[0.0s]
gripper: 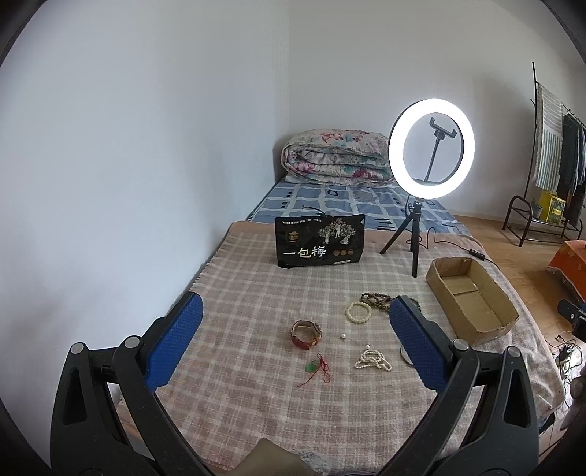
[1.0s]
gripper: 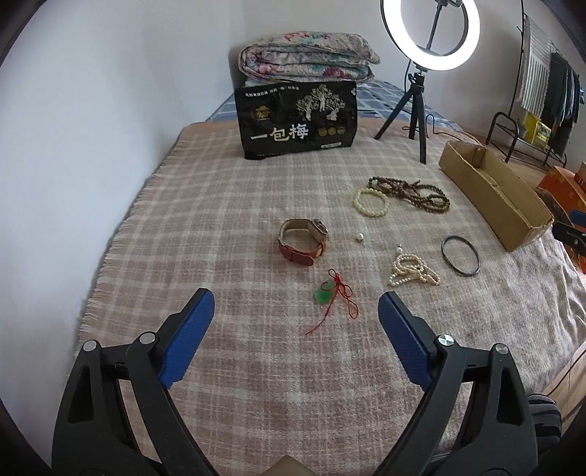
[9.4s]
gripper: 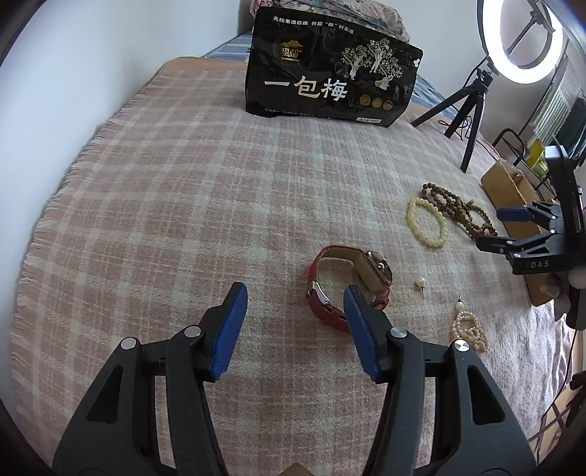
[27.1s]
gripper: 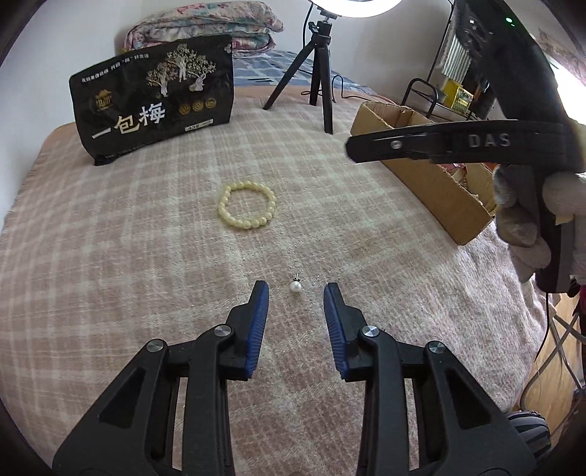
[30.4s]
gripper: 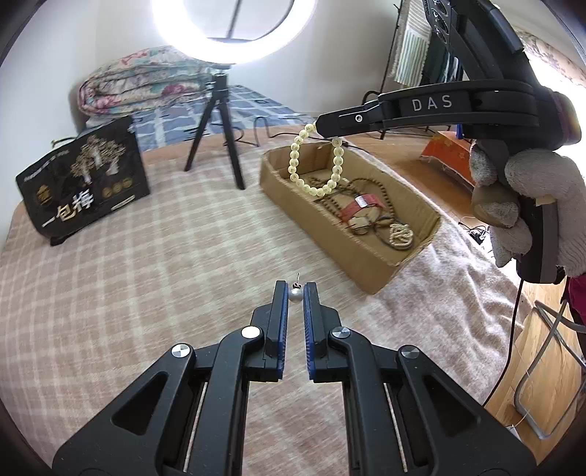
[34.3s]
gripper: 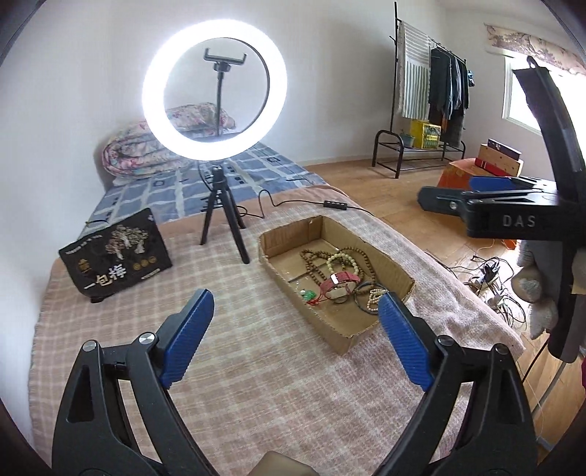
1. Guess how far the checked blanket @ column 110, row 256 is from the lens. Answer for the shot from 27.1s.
about 15.4 cm
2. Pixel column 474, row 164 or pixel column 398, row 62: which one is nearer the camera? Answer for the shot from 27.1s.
pixel column 474, row 164
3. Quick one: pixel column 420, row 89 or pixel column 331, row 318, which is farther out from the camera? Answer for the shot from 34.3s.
pixel column 420, row 89
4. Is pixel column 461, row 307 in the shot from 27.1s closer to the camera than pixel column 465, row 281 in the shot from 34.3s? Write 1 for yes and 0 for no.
1
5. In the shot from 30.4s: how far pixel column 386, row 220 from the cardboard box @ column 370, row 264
about 15.3 cm
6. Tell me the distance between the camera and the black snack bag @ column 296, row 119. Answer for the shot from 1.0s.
about 39.5 cm
